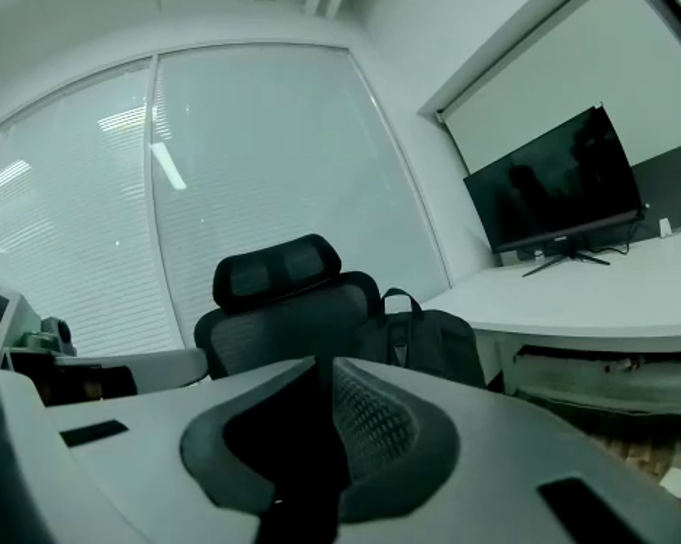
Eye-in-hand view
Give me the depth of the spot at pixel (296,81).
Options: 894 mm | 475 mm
894 mm
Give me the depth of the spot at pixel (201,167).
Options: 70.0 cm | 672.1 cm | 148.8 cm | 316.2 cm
70.0 cm
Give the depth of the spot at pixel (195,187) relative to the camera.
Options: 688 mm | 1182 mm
688 mm
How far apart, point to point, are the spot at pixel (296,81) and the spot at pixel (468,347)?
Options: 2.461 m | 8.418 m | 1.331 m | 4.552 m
1.331 m
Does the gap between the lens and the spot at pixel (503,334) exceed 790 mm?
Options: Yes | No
No
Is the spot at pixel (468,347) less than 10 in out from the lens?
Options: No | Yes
No
